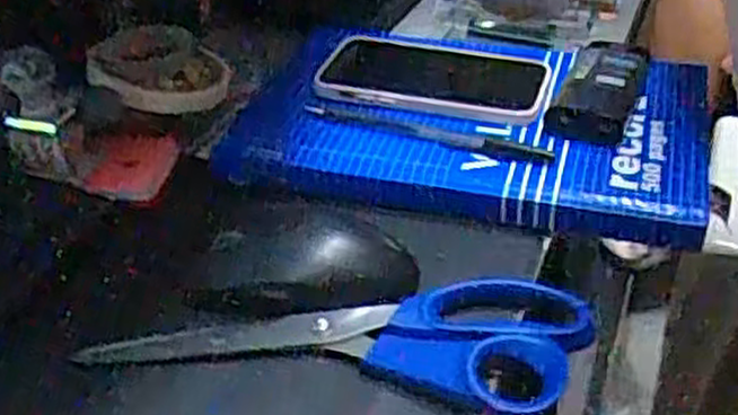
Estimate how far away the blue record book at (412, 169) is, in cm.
56.1
